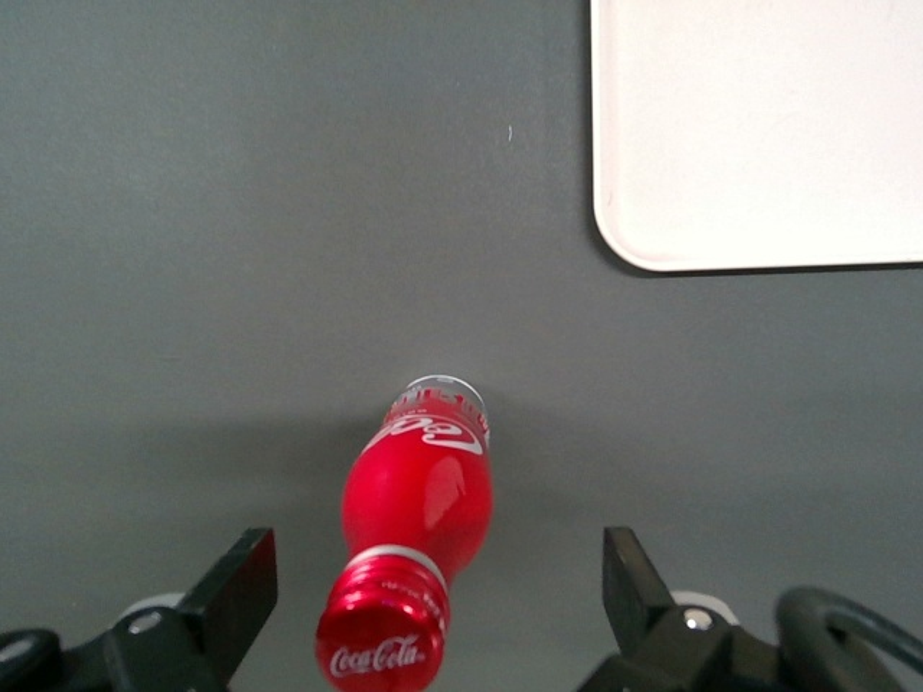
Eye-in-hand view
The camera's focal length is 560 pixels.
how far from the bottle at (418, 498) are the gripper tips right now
I'd put it at 1 cm.
